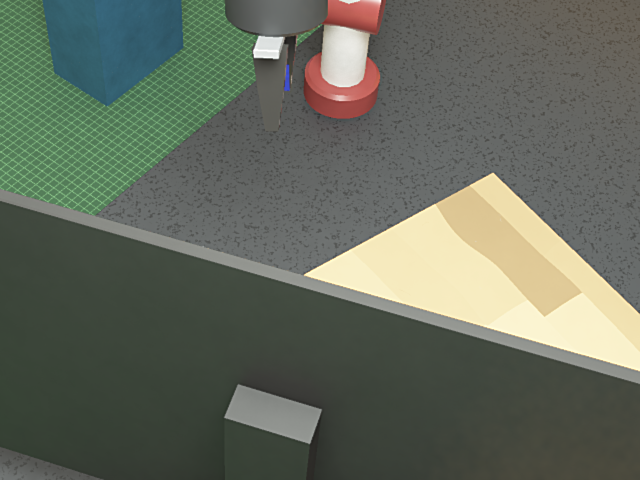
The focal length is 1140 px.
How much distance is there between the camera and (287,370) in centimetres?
68.8

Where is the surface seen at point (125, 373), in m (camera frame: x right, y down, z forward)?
(-0.128, 0.088, 0.752)

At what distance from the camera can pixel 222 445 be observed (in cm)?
78.8

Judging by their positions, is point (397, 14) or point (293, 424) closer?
point (293, 424)

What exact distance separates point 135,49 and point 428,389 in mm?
1811

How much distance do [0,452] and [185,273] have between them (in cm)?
42.8

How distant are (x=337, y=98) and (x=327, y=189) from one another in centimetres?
10.7

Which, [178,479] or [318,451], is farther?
[178,479]

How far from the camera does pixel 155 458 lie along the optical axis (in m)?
0.836

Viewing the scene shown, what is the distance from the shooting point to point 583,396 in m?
0.617

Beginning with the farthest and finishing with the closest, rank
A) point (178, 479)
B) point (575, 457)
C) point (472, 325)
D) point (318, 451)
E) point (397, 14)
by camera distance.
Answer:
1. point (397, 14)
2. point (178, 479)
3. point (318, 451)
4. point (575, 457)
5. point (472, 325)

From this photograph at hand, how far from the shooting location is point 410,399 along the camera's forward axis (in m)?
0.672

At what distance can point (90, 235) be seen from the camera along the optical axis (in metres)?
0.643

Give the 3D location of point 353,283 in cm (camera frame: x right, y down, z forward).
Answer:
(3.3, 4.2, 111.7)

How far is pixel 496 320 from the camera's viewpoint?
110.0 cm

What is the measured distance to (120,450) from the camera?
0.844 m

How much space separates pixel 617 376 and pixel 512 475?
0.135 m

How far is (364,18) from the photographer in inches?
45.19

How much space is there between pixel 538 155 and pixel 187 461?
23.18 inches

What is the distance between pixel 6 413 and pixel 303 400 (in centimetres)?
26.8

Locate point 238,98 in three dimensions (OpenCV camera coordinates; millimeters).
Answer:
(-90, -157, 1266)

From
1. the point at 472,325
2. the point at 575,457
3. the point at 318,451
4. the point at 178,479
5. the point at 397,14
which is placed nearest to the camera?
the point at 472,325

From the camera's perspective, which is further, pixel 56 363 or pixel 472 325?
pixel 56 363
